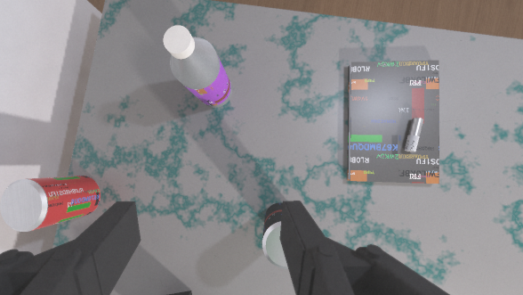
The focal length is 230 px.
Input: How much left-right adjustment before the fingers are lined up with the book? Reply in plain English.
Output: I need to move sideways to line up with the book, and the move is 10.1 inches right.
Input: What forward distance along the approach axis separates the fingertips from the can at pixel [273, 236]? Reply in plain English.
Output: Projected onto the approach axis, the distance from the fingertips to the can at pixel [273, 236] comes to 4.8 inches.
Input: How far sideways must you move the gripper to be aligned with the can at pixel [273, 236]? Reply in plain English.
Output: Laterally, the can at pixel [273, 236] lies away from the gripper tips by 2.1 inches right.
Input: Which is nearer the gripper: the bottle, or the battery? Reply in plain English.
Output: From the fingertips, the nearer of the bottle and the battery is the bottle.
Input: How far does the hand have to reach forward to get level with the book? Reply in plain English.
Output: Along the tool axis, the book sits beyond the tool tip by 10.2 inches.
